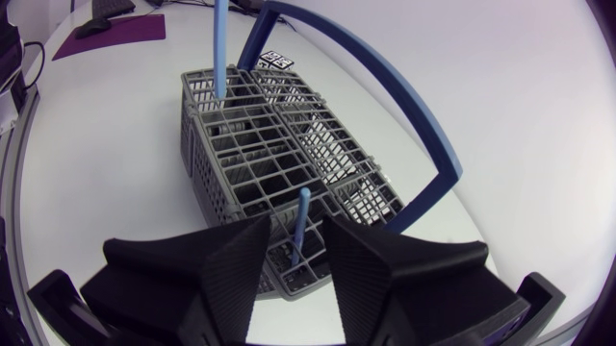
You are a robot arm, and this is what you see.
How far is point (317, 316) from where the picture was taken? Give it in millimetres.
204 mm.
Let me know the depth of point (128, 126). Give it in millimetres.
247 mm.
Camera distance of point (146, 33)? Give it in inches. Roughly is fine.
16 in.
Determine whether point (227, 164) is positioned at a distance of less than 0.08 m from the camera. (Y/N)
N.
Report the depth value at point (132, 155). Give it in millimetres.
228 mm.
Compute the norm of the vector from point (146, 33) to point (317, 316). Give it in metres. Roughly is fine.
0.71 m.
